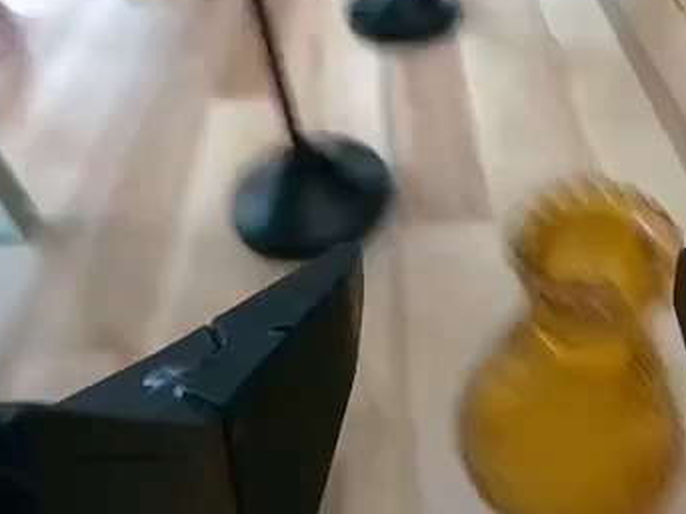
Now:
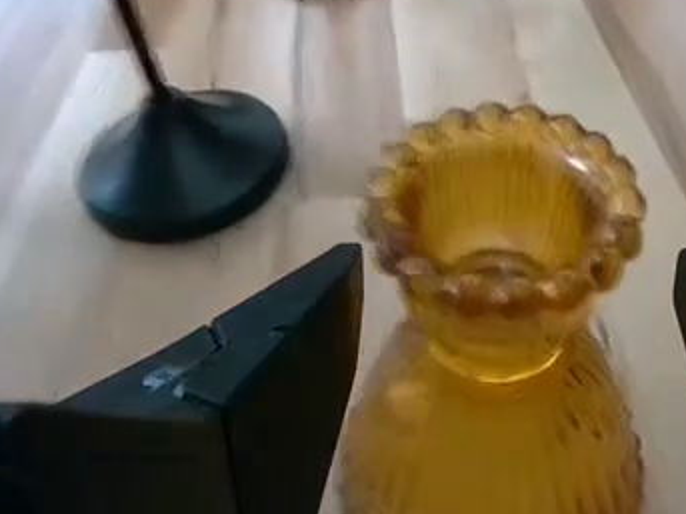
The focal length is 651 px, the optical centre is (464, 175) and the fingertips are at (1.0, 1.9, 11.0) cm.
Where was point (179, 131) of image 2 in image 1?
[307, 169]
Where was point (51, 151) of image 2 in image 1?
[200, 185]
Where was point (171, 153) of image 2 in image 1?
[301, 187]
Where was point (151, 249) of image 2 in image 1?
[289, 263]
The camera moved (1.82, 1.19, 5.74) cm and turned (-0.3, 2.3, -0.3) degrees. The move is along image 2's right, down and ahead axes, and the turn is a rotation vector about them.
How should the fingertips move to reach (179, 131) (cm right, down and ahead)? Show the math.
Same point in image 1: (307, 169)
Lens distortion: small
Corrected for the turn = (307, 169) rotated by (0.3, -2.3, 0.3) degrees = (279, 165)
Parallax in x = 279 − 179 = 100 px
Pixels from centre = 279 − 464 = -185 px
Depth = (focal length × move right − pixels from centre × move ahead) ÷ parallax = (651 × 1.82 − (-185) × 5.74) ÷ 100 = (1184.82 − (-1061.9)) ÷ 100 = 2246.72 ÷ 100 = 22.5 cm
Right of the camera = (x − centre x) × depth ÷ focal length = (179 − 464) × 22.5 ÷ 651 = -9.9 cm
Down from the camera = (y − centre y) × depth ÷ focal length = (131 − 175) × 22.5 ÷ 651 = -1.5 cm
Offset = (right, down, depth) − fingertips = (-9.9, -1.5, 22.5) − (1.0, 1.9, 11.0) = (-10.9, -3.4, 11.5) cm
Would the fingertips close on that exact spot? no
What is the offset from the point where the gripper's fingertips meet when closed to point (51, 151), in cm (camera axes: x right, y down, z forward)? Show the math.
Same point in image 1: (200, 185)
Lens distortion: small
Corrected for the turn = (200, 185) rotated by (0.3, -2.3, 0.3) degrees = (169, 180)
Parallax in x = 169 − 51 = 118 px
Pixels from centre = 169 − 464 = -295 px
Depth = (focal length × move right − pixels from centre × move ahead) ÷ parallax = (651 × 1.82 − (-295) × 5.74) ÷ 118 = (1184.82 − (-1693.3)) ÷ 118 = 2878.12 ÷ 118 = 24.4 cm
Right of the camera ≈ -15.7 cm
Down from the camera ≈ -0.9 cm
Offset = (right, down, depth) − fingertips = (-15.7, -0.9, 24.4) − (1.0, 1.9, 11.0) = (-16.7, -2.8, 13.4) cm
Would the fingertips close on that exact spot? no
